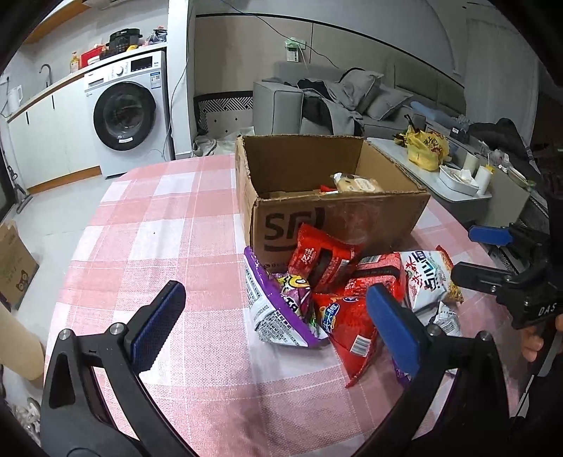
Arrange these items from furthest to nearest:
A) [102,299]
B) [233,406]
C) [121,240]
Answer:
[121,240], [102,299], [233,406]

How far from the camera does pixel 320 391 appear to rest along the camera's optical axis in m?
0.176

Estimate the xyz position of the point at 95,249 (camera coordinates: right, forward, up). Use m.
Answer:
(-0.333, 0.294, -0.049)

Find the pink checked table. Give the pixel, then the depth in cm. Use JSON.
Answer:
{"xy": [169, 225], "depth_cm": 36.5}

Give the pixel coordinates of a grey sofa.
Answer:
(278,110)

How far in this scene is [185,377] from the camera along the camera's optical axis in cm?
17.7

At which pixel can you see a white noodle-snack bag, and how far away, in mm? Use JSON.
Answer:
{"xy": [428, 278], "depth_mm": 249}

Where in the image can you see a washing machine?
[127,113]

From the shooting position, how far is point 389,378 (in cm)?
18.0

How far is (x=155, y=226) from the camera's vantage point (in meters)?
0.361

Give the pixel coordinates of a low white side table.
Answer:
[436, 182]

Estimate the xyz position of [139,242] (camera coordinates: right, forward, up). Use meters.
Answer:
(-0.240, 0.326, -0.035)

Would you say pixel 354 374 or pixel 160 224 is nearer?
pixel 354 374

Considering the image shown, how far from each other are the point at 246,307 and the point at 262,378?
0.094 m

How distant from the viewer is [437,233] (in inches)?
15.19

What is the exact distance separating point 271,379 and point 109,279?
0.277 metres

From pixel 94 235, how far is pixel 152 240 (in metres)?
0.145

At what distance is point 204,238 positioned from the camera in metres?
0.346

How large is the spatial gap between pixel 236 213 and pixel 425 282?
338mm

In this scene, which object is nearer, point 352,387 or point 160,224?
point 352,387

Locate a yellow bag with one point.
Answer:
[426,148]

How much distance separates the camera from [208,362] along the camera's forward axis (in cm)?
19.6

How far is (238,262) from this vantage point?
31.4 cm
